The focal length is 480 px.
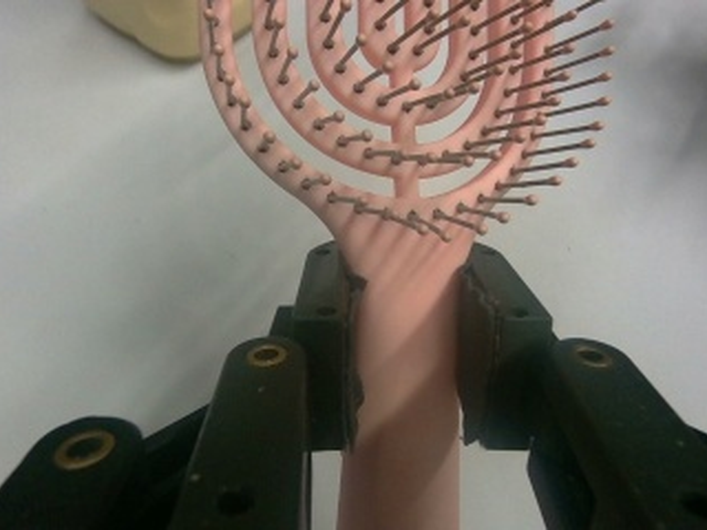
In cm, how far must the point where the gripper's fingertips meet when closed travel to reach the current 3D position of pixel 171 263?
11.6

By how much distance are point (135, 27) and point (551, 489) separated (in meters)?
0.26

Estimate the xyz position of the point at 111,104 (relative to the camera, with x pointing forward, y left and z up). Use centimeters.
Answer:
(22.8, 11.5, 7.6)

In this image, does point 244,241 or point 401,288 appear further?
point 244,241

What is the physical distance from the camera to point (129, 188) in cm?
20.8

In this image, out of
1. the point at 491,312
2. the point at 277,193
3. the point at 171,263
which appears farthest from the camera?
the point at 277,193

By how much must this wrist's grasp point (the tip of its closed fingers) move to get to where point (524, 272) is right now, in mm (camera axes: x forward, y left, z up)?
(102, -67, 4)

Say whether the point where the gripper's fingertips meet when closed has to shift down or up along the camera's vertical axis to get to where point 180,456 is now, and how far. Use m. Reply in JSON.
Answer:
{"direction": "down", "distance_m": 0.019}

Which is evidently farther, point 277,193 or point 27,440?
point 277,193

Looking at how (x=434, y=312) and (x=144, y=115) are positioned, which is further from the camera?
(x=144, y=115)

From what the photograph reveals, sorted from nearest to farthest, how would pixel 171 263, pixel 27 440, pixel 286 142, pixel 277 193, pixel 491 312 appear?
1. pixel 491 312
2. pixel 27 440
3. pixel 171 263
4. pixel 277 193
5. pixel 286 142

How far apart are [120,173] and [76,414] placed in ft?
0.34

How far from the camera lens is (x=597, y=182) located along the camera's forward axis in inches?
9.76

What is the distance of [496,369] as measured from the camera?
0.07 meters

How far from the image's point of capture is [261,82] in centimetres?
25.1

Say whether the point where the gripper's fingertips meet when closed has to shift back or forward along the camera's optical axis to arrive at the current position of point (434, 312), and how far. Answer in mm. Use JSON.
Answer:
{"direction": "back", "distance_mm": 20}

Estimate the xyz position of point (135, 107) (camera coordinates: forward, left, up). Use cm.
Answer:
(22.9, 10.4, 7.6)

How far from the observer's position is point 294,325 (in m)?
0.07

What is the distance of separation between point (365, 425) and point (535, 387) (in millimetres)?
31

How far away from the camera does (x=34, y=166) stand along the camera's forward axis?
0.21 m

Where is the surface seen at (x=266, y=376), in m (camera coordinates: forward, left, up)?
(0.067, 0.012, -0.016)

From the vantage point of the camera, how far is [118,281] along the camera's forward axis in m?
0.19

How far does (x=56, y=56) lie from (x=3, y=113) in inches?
1.66

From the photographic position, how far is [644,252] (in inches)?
9.07

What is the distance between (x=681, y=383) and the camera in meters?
0.20

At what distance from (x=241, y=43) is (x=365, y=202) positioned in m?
0.22

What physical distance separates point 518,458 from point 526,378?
119 mm
